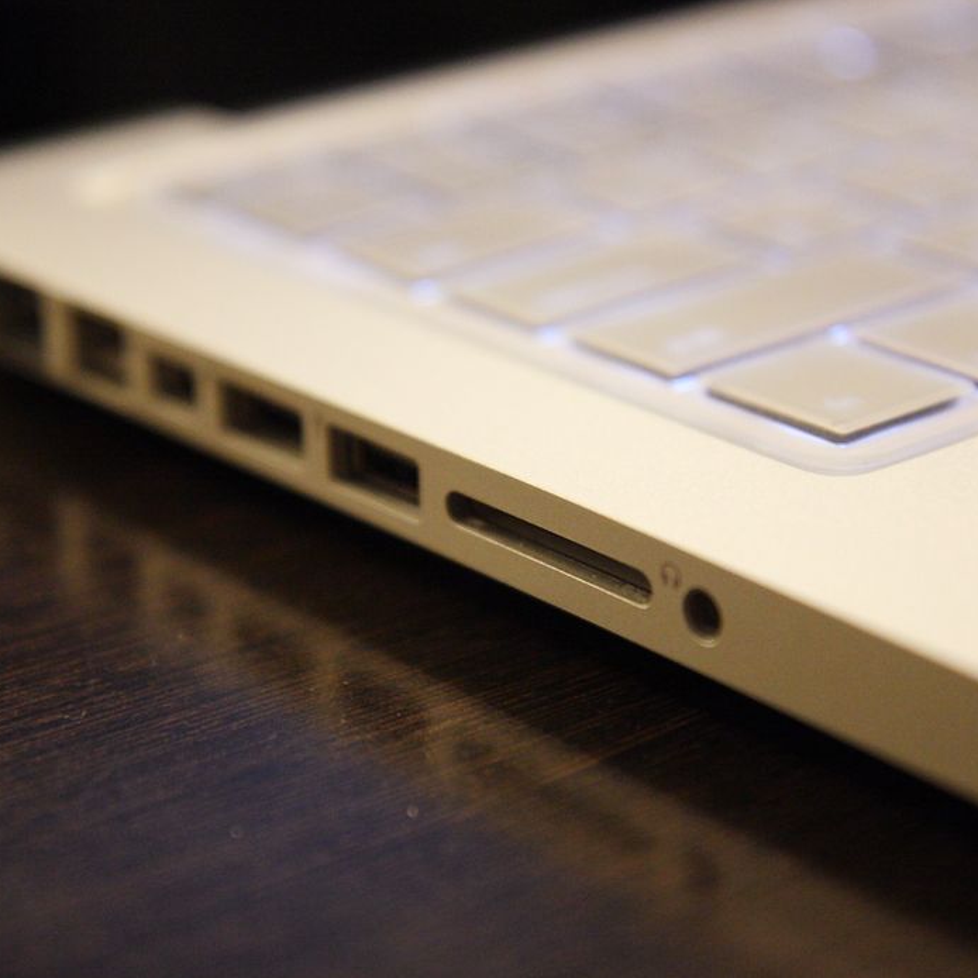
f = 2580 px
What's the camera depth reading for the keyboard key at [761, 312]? about 251 mm
